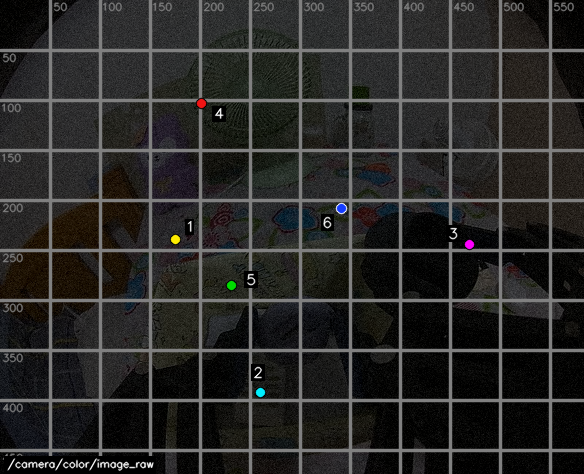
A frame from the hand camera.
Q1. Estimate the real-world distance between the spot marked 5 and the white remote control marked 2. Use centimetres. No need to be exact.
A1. 10 cm.

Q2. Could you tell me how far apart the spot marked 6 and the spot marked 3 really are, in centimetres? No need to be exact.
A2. 30 cm.

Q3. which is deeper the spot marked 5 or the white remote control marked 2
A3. The spot marked 5.

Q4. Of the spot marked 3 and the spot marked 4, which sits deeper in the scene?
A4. The spot marked 4.

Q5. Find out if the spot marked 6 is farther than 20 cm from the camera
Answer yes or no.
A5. Yes.

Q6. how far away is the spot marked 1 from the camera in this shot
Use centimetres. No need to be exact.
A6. 38 cm.

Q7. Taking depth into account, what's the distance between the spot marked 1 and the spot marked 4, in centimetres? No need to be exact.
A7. 25 cm.

